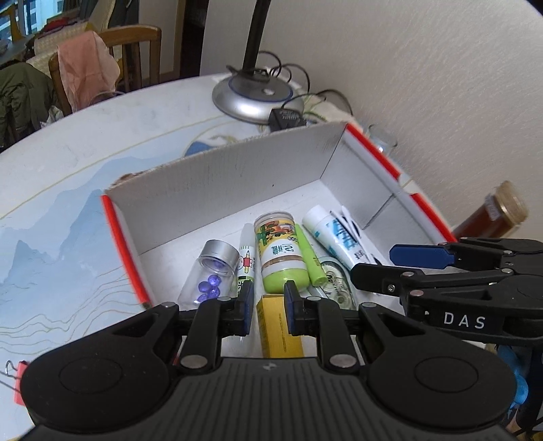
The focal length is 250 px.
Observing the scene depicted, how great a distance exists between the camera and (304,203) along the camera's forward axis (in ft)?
1.122

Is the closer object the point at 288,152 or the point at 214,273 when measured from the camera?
the point at 214,273

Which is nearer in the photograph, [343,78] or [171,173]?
[171,173]

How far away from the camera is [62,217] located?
24.9cm

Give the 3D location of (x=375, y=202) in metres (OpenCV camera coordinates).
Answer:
(0.134, -0.031, 0.301)

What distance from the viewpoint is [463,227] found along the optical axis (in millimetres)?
277

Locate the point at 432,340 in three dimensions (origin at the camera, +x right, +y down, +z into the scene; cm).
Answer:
(5.1, 3.6, 6.2)

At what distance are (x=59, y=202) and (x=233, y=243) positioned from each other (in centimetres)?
25.1

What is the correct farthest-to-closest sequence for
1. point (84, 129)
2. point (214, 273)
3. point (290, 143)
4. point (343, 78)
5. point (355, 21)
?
1. point (343, 78)
2. point (355, 21)
3. point (84, 129)
4. point (290, 143)
5. point (214, 273)

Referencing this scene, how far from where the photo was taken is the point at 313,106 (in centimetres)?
48.0

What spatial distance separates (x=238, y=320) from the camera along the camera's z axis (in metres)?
0.101

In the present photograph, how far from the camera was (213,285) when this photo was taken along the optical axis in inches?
8.99

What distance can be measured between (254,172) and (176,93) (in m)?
0.314

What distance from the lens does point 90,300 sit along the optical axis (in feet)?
0.698

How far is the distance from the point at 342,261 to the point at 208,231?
0.156 metres

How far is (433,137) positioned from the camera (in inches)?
16.81

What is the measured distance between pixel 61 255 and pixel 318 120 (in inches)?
18.53

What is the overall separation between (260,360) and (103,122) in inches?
18.31

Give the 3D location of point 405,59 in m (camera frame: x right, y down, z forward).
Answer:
(0.278, -0.341, 0.382)

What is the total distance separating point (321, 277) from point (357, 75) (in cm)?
49.1

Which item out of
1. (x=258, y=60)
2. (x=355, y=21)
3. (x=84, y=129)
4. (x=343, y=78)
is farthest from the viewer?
(x=258, y=60)

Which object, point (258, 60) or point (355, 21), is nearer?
point (355, 21)

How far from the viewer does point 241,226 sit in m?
0.301
